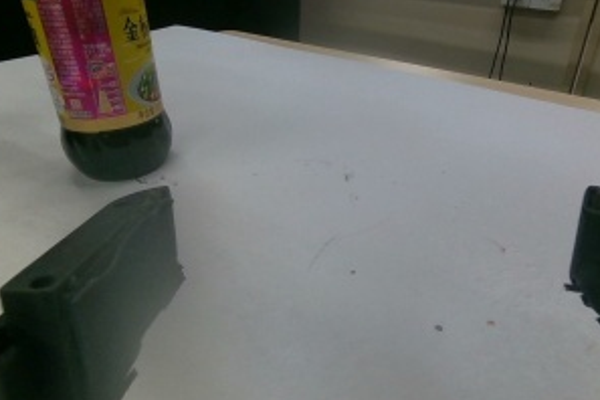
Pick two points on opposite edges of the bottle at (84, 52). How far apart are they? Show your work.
True size ≈ 5.8 cm
Edge pixels: (43, 63), (150, 36)
Size in the image = sqrt((150 - 43)^2 + (63 - 36)^2) = 110 px
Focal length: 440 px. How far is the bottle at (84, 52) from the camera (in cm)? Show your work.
Distance = focal length * true size / size in the image = 440 * 5.8 / 110 = 23.2 cm
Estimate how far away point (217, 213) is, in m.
0.242
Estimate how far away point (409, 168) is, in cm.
29.0
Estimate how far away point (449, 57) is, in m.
1.559
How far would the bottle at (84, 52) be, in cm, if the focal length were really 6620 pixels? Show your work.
Distance = focal length * true size / size in the image = 6620 * 5.8 / 110 = 349.1 cm
